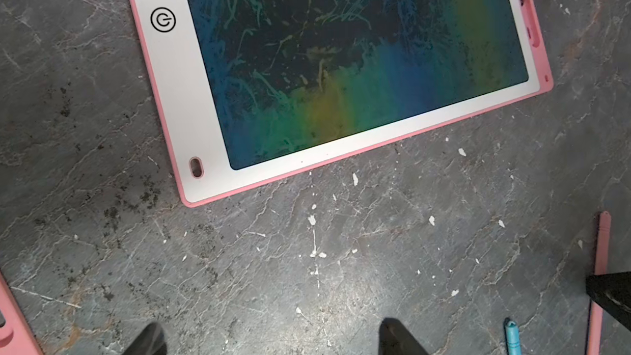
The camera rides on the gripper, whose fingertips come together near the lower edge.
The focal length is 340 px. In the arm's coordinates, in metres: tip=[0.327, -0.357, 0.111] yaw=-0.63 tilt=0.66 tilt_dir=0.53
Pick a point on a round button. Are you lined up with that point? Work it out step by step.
Round button: at (163, 19)
Where the gripper would land if lowered vertically: (222, 277)
Error right in the picture ≈ -0.034 m
Error up in the picture ≈ 0.128 m
Picture right, in the arm's axes = (cos(yaw), sin(yaw)) = (cos(-0.63), sin(-0.63)) = (0.808, -0.589)
Picture up, in the arm's axes = (-sin(yaw), cos(yaw)) = (0.589, 0.808)
Move = error right × picture right + error up × picture up = -0.034 × (0.808, -0.589) + 0.128 × (0.589, 0.808) = (0.048, 0.123) m
New position = tip + move = (0.327, -0.357) + (0.048, 0.123) = (0.375, -0.234) m
Length of the move = √(0.048² + 0.123²) = 0.132 m
Lined up (within 0.02 m)? 0.132 ≥ 0.02, so no
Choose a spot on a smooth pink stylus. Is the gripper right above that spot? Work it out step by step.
Smooth pink stylus: at (605, 216)
Where the gripper would land if lowered vertically: (222, 277)
Error right in the picture ≈ 0.293 m
Error up in the picture ≈ 0.024 m
Picture right, in the arm's axes = (cos(yaw), sin(yaw)) = (cos(-0.63), sin(-0.63)) = (0.808, -0.589)
Picture up, in the arm's axes = (-sin(yaw), cos(yaw)) = (0.589, 0.808)
Move = error right × picture right + error up × picture up = 0.293 × (0.808, -0.589) + 0.024 × (0.589, 0.808) = (0.251, -0.153) m
New position = tip + move = (0.327, -0.357) + (0.251, -0.153) = (0.578, -0.510) m
Length of the move = √(0.251² + (-0.153)²) = 0.294 m
Lined up (within 0.02 m)? 0.294 ≥ 0.02, so no
